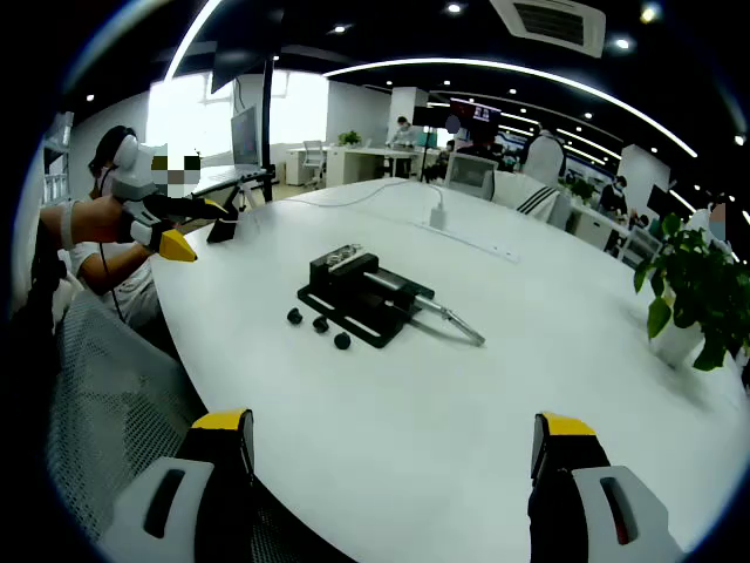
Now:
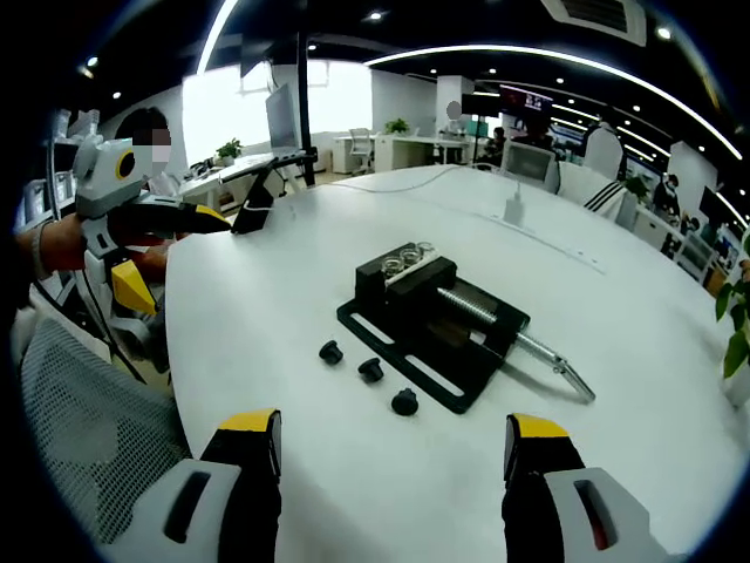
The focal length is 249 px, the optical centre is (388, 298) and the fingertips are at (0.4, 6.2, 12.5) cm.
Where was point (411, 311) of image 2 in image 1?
[347, 287]
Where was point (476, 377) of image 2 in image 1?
[389, 325]
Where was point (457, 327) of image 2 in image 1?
[377, 296]
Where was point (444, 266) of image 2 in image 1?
[369, 259]
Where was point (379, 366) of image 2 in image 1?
[325, 321]
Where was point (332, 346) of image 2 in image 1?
[295, 311]
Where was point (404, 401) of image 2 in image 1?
[342, 339]
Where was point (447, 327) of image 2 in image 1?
[370, 296]
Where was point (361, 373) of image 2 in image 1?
[314, 326]
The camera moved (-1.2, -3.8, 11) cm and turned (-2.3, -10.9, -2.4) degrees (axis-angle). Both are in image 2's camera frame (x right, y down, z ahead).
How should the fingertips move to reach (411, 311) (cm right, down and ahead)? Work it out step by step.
Same point in image 1: (347, 287)
Lens distortion: small
Without the rotation = (347, 287) rotated by (2.3, 10.9, 2.4) degrees = (395, 276)
Parallax in y = 276 - 311 = -35 px
Pixels from centre = 276 - 298 = -22 px
Depth = (focal length * move down - pixels from centre * move ahead) / parallax = (249 * (-3.8) - (-22) * 11) / (-35) = (-946.2 - (-242)) / (-35) = -704.2 / (-35) = 20.1 cm
Right of the camera = (x - centre x) * depth / focal length = (411 - 388) * 20.1 / 249 = 1.9 cm
Down from the camera = (y - centre y) * depth / focal length = (311 - 298) * 20.1 / 249 = 1.0 cm
Offset = (right, down, depth) - fingertips = (1.9, 1.0, 20.1) - (0.4, 6.2, 12.5) = (1.5, -5.2, 7.6) cm
Between the fingers? no
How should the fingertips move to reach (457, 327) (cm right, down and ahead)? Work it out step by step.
Same point in image 1: (377, 296)
Lens distortion: small
Without the rotation = (377, 296) rotated by (2.3, 10.9, 2.4) degrees = (425, 286)
Parallax in y = 286 - 327 = -41 px
Pixels from centre = 286 - 298 = -12 px
Depth = (focal length * move down - pixels from centre * move ahead) / parallax = (249 * (-3.8) - (-12) * 11) / (-41) = (-946.2 - (-132)) / (-41) = -814.2 / (-41) = 19.9 cm
Right of the camera ~ 5.7 cm
Down from the camera ~ 2.5 cm
Offset = (right, down, depth) - fingertips = (5.7, 2.5, 19.9) - (0.4, 6.2, 12.5) = (5.3, -3.7, 7.4) cm
Between the fingers? no
